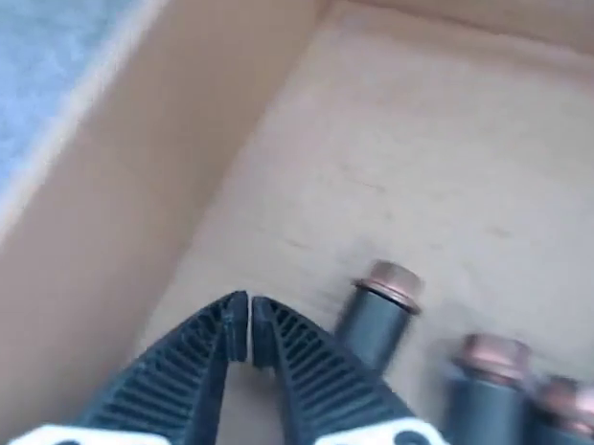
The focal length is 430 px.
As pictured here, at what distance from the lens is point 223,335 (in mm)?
109

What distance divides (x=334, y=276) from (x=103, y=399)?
8.8 cm

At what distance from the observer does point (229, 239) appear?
16.8cm

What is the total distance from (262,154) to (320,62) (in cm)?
4.9

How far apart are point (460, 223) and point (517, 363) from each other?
5.0 centimetres

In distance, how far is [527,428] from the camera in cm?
12.2

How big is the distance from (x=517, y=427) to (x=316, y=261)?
0.078 metres

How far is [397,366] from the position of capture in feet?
0.465

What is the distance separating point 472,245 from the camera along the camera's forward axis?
150mm

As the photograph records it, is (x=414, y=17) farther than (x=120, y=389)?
Yes

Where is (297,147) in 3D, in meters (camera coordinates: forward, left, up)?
(0.176, 0.000, 0.030)

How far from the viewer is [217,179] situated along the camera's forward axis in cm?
17.1

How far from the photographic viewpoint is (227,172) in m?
0.176

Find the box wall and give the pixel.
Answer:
[138, 157]

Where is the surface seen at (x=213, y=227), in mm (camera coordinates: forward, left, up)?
(171, 33, -2)

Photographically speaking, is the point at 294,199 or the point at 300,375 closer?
the point at 300,375

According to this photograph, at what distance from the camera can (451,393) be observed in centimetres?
13.3

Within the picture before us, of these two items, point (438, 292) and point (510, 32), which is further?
point (510, 32)
